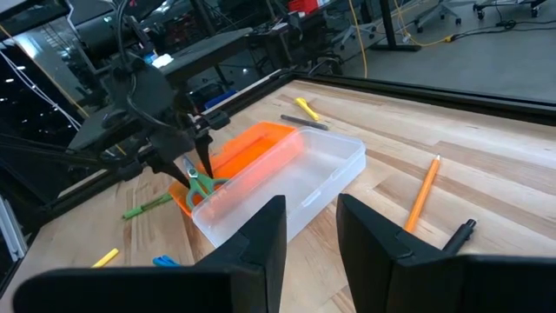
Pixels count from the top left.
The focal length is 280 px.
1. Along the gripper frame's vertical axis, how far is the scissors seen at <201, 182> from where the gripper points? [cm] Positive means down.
13.6
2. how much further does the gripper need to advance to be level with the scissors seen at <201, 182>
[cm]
30.1
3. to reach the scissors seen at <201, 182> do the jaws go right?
no
